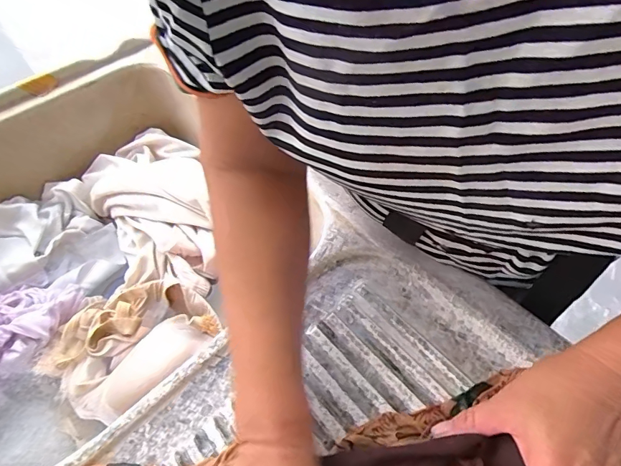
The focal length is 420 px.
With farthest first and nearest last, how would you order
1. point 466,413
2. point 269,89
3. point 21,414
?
1. point 21,414
2. point 466,413
3. point 269,89

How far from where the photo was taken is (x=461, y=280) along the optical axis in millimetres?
349

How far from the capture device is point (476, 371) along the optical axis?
32.2 centimetres

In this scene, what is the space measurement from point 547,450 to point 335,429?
14.2 centimetres

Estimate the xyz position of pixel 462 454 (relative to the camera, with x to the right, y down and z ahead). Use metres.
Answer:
(0.098, 0.143, 0.272)

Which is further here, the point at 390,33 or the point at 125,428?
the point at 125,428

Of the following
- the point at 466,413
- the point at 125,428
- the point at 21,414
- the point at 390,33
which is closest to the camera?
the point at 390,33

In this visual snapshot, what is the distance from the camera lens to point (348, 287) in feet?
1.246

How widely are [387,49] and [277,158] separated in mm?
143

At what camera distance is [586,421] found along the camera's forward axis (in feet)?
0.788

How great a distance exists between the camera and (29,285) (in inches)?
23.20

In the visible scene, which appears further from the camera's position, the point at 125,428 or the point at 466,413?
the point at 125,428

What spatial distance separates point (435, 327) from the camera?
0.346m

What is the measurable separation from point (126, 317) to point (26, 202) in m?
0.283

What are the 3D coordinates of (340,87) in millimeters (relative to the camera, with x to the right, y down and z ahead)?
(13, -64, 187)

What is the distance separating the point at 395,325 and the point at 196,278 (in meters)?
0.283

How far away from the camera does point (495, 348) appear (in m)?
0.325

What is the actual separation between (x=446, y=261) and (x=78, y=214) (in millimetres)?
548

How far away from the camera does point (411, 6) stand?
151 millimetres

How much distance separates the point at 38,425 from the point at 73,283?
7.20 inches

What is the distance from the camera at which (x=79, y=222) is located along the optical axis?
0.625 meters

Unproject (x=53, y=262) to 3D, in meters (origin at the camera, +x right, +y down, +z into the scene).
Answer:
(-0.368, 0.042, 0.604)

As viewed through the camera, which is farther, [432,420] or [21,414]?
[21,414]
